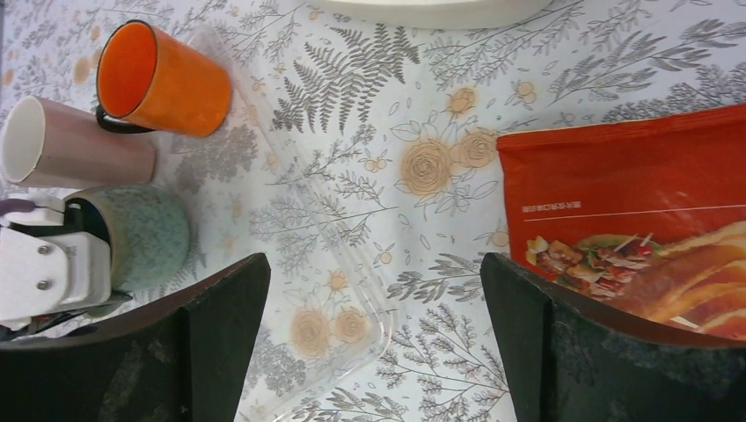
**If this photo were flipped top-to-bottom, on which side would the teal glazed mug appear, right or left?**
left

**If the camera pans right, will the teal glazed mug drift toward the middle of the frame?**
no

